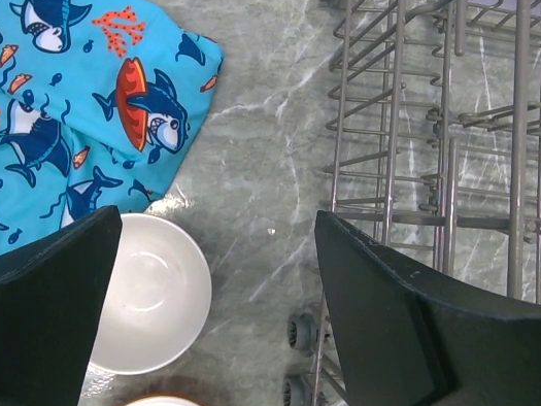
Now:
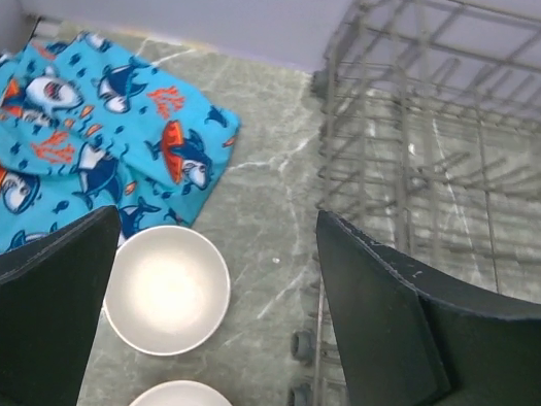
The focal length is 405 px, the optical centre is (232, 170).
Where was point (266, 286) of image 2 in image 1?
[259, 263]
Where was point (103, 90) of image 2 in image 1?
[29, 18]
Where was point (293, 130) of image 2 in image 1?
[295, 58]
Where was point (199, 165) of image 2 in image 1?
[170, 120]
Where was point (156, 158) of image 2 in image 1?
[110, 116]
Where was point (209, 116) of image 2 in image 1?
[181, 50]
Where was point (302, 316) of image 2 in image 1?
[302, 296]
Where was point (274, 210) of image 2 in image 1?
[270, 168]
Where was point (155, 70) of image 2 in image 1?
out of view
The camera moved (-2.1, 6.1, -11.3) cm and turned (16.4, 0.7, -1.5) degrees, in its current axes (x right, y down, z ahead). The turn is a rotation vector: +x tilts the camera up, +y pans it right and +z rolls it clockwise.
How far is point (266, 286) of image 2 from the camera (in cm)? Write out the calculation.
Same point in image 1: (259, 263)
Lens distortion: small
Without the rotation = (259, 263) rotated by (-16.4, -0.7, 1.5) degrees = (253, 398)
Parallax in y = 398 − 286 = 112 px
Pixels from centre = 398 − 170 = 228 px
Depth = (focal length × move down − pixels from centre × move ahead) / parallax = (405 × 6.1 − 228 × (-11.3)) / 112 = (2470.5 − (-2576.4)) / 112 = 5046.9 / 112 = 45.1 cm
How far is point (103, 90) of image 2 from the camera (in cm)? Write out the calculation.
Same point in image 1: (29, 18)
Lens distortion: small
Without the rotation = (29, 18) rotated by (-16.4, -0.7, 1.5) degrees = (38, 135)
Parallax in x = 38 − 103 = -65 px
Pixels from centre = 38 − 232 = -194 px
Depth = (focal length × move right − pixels from centre × move ahead) / parallax = (405 × (-2.1) − (-194) × (-11.3)) / (-65) = (-850.5 − 2192.2) / (-65) = -3042.7 / (-65) = 46.8 cm
